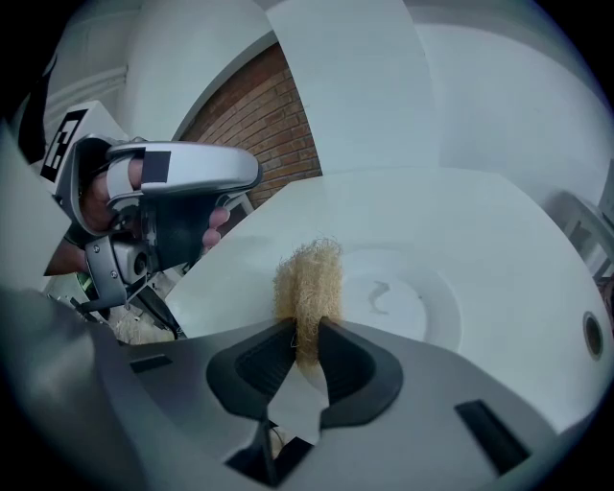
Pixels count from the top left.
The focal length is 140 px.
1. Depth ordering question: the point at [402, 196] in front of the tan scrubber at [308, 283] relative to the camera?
No
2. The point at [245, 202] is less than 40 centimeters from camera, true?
No
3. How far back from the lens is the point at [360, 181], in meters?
Approximately 0.374 meters
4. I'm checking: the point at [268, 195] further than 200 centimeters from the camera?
No
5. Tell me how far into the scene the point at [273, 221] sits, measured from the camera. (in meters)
Approximately 0.339 meters
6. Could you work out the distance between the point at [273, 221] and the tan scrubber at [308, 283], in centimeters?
Approximately 26.3 centimeters
